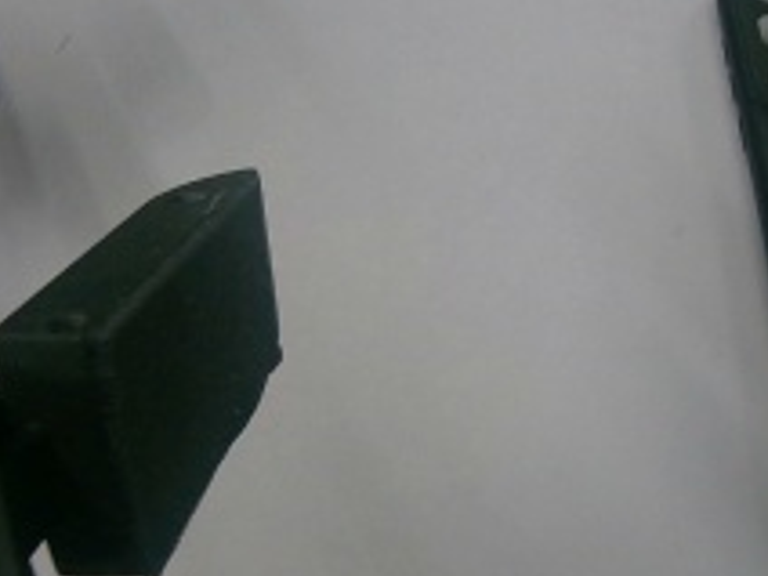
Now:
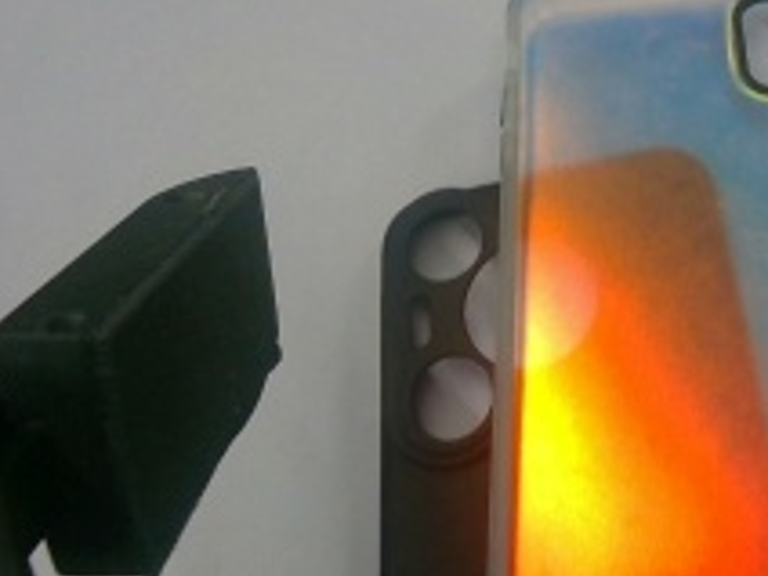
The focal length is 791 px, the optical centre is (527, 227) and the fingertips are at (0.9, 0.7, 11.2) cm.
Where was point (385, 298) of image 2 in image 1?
[733, 17]
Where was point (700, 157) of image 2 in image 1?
out of view
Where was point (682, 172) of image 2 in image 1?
out of view
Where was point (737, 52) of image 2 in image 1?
out of view
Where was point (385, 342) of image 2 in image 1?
[736, 45]
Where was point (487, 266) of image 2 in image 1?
out of view
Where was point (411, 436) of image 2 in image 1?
out of view
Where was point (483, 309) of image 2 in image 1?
out of view
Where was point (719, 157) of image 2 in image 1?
out of view
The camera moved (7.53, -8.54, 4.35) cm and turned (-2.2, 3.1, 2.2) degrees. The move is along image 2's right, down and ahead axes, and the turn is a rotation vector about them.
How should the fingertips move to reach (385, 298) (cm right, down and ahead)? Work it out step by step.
Match in image 1: (733, 17)
Lens distortion: small
With the camera's turn undone = (733, 17) rotated by (2.2, -3.1, -2.2) degrees = (681, -20)
Shift in y = -20 - 298 = -318 px
Pixels from centre = -20 - 227 = -247 px
Depth = (focal length * move down - pixels from centre * move ahead) / shift = (791 * (-8.54) - (-247) * 4.35) / (-318) = (-6755.14 - (-1074.45)) / (-318) = -5680.69 / (-318) = 17.9 cm
Right of the camera = (x - centre x) * depth / focal length = (385 - 527) * 17.9 / 791 = -3.2 cm
Down from the camera = (y - centre y) * depth / focal length = (298 - 227) * 17.9 / 791 = 1.6 cm
Offset = (right, down, depth) - fingertips = (-3.2, 1.6, 17.9) - (0.9, 0.7, 11.2) = (-4.1, 0.9, 6.7) cm
Between the fingers? no
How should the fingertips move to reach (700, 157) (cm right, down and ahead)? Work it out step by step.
Match in image 1: out of view, so can't triangulate
Estimated depth ~ 17.7 cm
Right of the camera = (x - centre x) * depth / focal length = (700 - 527) * 17.7 / 791 = 3.9 cm
Down from the camera = (y - centre y) * depth / focal length = (157 - 227) * 17.7 / 791 = -1.6 cm
Offset = (right, down, depth) - fingertips = (3.9, -1.6, 17.7) - (0.9, 0.7, 11.2) = (3.0, -2.3, 6.5) cm
Between the fingers? no
